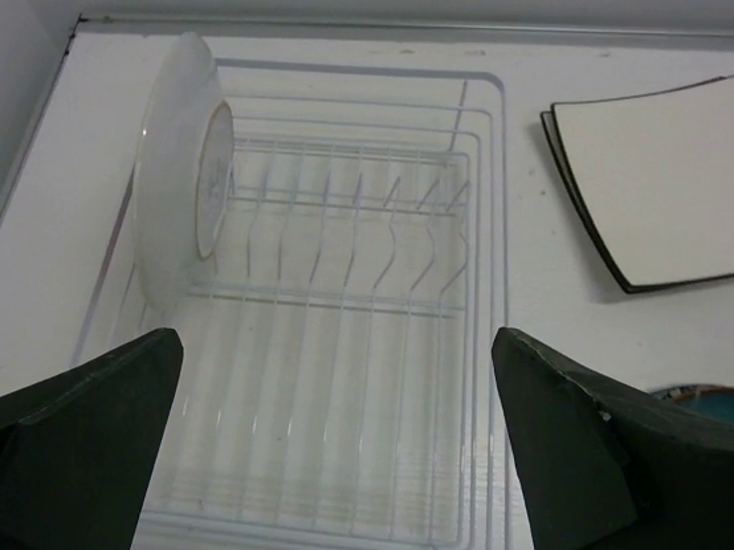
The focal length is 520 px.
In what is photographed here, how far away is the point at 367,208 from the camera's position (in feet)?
1.734

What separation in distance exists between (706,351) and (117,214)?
0.582 meters

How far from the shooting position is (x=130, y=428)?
0.116 meters

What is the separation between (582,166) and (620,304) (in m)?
0.139

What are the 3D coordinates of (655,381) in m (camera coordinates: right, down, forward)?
(0.252, 0.093, 0.454)

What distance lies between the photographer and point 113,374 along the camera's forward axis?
108 mm

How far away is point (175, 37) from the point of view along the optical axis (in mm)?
637

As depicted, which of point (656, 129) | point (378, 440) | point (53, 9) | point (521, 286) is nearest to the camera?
point (378, 440)

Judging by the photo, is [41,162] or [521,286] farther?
[41,162]

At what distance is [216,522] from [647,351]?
0.398 meters

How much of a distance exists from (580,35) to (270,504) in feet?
2.065

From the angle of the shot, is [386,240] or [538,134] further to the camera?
[538,134]

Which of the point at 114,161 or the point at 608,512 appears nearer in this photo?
the point at 608,512

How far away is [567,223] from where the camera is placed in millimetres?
520

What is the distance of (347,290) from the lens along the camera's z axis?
491mm

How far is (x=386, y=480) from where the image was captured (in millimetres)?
422

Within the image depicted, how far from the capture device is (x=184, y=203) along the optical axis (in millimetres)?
342

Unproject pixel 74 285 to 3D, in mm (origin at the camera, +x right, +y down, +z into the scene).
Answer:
(-287, 10, 498)

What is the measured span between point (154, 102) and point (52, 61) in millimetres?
523

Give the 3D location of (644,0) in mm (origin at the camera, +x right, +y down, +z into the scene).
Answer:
(336, -332, 634)

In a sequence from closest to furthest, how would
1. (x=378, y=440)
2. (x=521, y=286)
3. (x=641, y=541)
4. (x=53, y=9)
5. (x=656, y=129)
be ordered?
(x=641, y=541) → (x=378, y=440) → (x=521, y=286) → (x=656, y=129) → (x=53, y=9)

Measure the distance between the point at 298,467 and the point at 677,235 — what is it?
40.0 centimetres

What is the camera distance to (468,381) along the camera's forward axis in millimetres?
455
